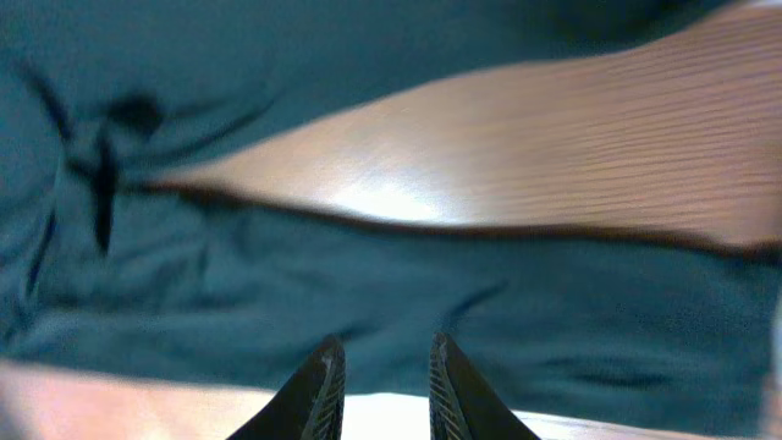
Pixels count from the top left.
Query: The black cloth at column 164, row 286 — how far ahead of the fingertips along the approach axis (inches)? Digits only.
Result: 8.3
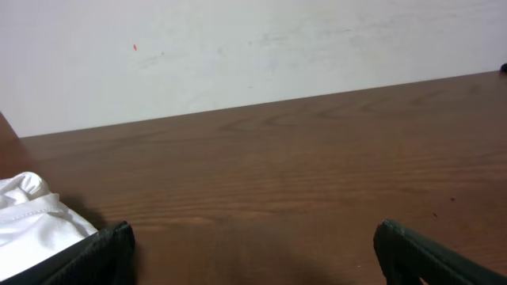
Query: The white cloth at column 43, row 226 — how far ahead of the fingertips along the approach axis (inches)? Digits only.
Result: 3.5
